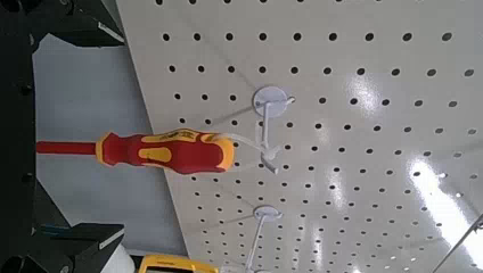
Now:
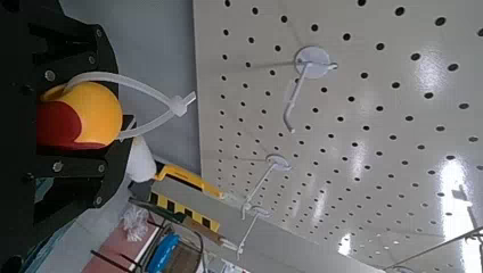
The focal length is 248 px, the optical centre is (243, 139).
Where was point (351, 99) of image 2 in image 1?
[318, 126]
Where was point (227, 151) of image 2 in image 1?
[210, 219]
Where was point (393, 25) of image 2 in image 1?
[331, 50]
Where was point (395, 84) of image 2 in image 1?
[353, 100]
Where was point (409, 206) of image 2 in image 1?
[410, 215]
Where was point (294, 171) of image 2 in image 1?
[286, 217]
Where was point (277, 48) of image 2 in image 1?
[232, 97]
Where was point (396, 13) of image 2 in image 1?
[330, 38]
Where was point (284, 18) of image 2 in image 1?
[231, 68]
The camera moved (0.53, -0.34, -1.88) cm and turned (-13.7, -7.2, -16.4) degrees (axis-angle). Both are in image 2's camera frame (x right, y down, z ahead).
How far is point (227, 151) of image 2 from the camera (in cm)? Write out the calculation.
Same point in image 1: (210, 219)
Lens distortion: small
Corrected for the turn = (210, 219) rotated by (13.7, 7.2, 16.4) degrees = (230, 150)
Shift in x = 230 - 227 = 3 px, too small to triangulate
Depth by eye ~ 40.9 cm
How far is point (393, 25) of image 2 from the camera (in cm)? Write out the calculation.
Same point in image 1: (331, 50)
Lens distortion: small
Corrected for the turn = (331, 50) rotated by (13.7, 7.2, 16.4) degrees = (416, 8)
Shift in x = 416 - 393 = 23 px
Pixels from centre = 416 - 243 = 173 px
Depth = (focal length * move right - pixels from centre * move ahead) / shift = (248 * 0.53 - 173 * (-1.88)) / 23 = (131.44 - (-325.24)) / 23 = 456.68 / 23 = 19.9 cm
